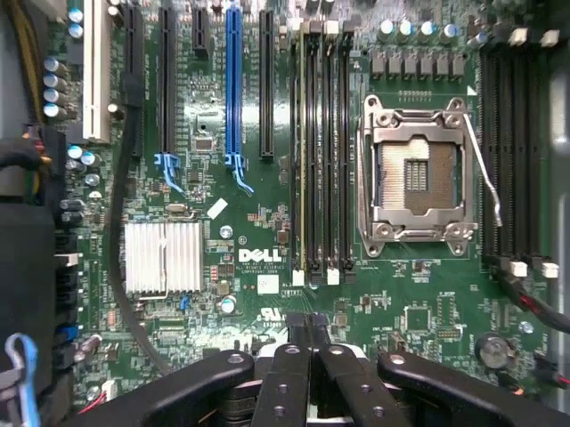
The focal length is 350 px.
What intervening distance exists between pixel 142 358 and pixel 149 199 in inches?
3.89

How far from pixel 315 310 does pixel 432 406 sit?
0.432ft

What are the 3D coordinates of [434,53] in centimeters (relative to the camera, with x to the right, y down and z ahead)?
(9.7, -10.7, 22.5)

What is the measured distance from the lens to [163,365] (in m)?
0.212

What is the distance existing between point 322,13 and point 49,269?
8.75 inches

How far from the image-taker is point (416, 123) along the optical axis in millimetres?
221

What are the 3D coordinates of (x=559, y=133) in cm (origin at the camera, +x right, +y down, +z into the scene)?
(17.9, -5.5, 22.6)

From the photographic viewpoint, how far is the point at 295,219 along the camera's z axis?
0.219 meters

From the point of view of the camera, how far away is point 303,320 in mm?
147

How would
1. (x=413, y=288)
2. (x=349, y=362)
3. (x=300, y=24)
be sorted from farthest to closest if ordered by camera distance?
(x=413, y=288), (x=300, y=24), (x=349, y=362)

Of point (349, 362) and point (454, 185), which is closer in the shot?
point (349, 362)

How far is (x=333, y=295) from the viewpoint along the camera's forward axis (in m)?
0.222

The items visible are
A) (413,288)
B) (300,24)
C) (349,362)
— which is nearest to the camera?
(349,362)

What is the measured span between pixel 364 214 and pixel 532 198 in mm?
111

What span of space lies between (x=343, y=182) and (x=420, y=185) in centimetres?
5.0

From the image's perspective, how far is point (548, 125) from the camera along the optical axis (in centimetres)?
23.0

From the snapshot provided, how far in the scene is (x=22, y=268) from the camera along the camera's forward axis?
166 millimetres

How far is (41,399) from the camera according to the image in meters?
0.189

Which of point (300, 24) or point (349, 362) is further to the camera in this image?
point (300, 24)

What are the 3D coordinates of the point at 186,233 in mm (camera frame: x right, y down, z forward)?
(-59, 9, 212)

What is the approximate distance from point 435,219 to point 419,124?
2.38 inches

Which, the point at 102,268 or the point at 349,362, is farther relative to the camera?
the point at 102,268

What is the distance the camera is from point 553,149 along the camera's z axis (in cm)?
22.8
